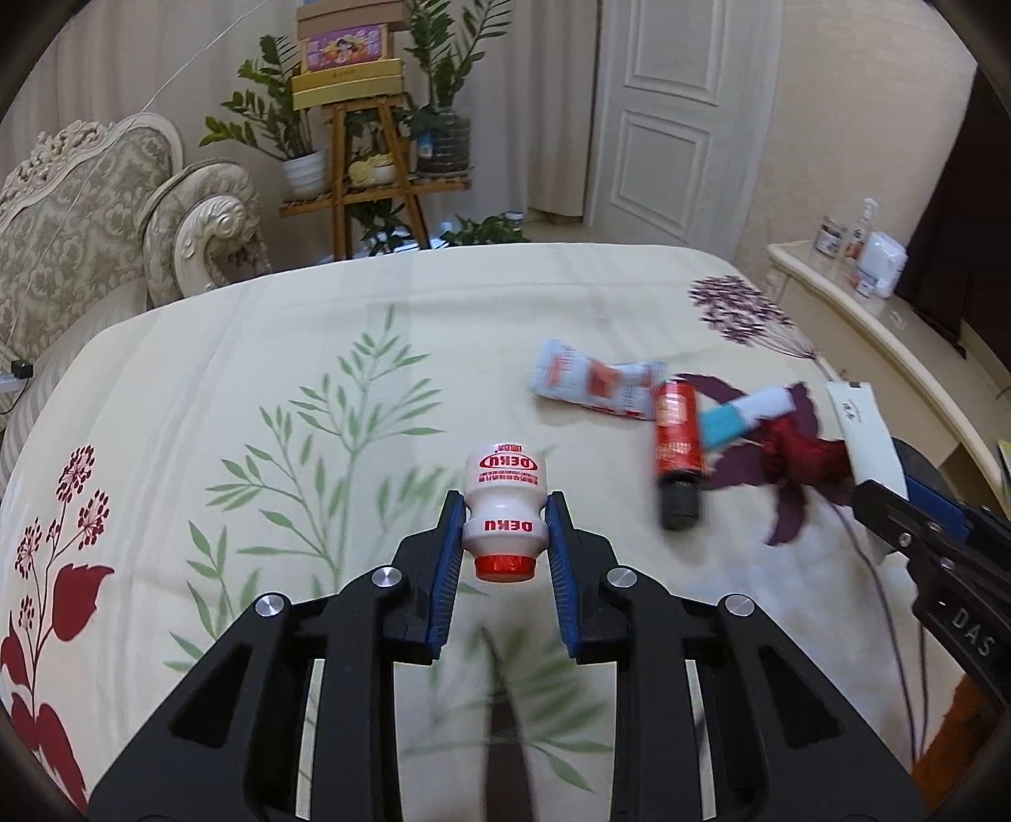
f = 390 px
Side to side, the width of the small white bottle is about 2 centimeters.
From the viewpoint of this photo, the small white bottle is 10 centimeters away.
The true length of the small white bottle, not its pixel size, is 4 centimeters.
